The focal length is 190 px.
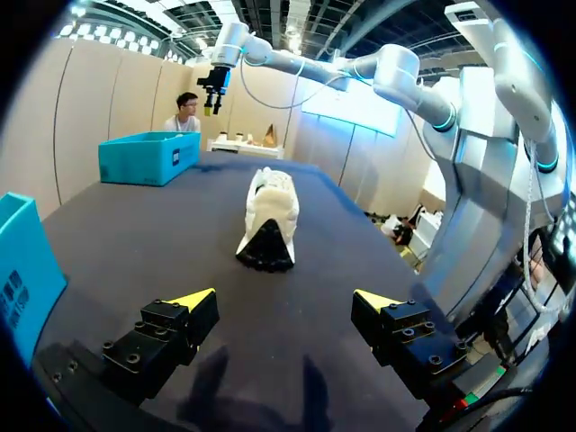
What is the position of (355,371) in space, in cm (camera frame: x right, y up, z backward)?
(7.8, -17.0, -15.3)

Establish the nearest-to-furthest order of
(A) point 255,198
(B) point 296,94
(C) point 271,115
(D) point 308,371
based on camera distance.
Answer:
1. (D) point 308,371
2. (A) point 255,198
3. (B) point 296,94
4. (C) point 271,115

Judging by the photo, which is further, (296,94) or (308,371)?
(296,94)

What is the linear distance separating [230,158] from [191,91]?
86.14 inches

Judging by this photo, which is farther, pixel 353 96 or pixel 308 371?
pixel 353 96

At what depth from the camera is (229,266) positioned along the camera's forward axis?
275 millimetres

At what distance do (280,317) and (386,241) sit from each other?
0.360m

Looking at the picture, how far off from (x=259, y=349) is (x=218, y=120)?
2657 millimetres

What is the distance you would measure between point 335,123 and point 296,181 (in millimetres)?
1720

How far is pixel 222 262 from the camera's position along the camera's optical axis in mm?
281

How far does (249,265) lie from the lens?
0.288 metres

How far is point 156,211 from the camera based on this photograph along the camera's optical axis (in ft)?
1.179

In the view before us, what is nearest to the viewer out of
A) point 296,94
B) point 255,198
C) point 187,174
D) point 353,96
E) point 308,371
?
point 308,371

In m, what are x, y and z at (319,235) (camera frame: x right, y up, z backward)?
(0.074, -0.033, -0.414)

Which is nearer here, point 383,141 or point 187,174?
point 187,174

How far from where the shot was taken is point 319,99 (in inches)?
66.87

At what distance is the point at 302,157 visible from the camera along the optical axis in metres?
2.329

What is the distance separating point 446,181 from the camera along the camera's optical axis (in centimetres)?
50.2

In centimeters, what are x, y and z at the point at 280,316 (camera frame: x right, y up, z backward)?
(-0.7, -11.9, -21.6)

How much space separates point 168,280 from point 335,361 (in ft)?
0.776

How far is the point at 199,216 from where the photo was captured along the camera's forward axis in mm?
384

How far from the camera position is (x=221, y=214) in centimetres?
41.1

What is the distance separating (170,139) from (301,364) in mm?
624
